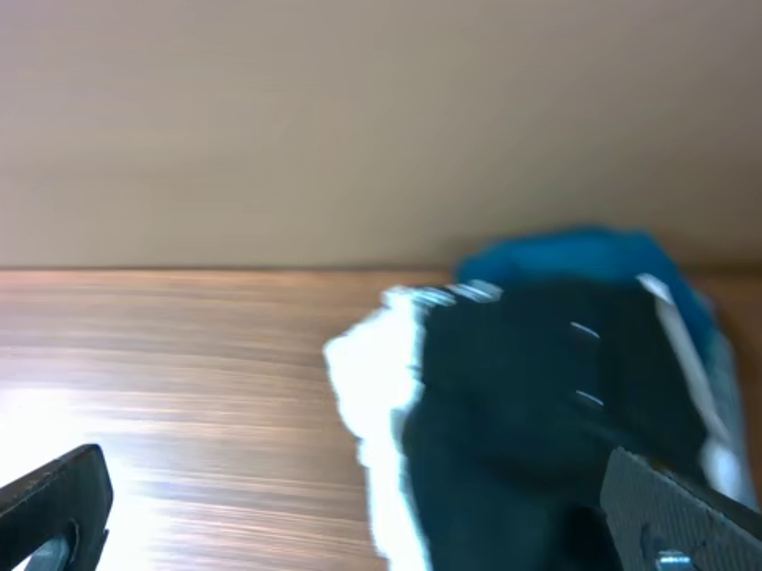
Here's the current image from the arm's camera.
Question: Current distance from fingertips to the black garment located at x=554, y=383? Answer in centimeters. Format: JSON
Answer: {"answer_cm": 22.9}

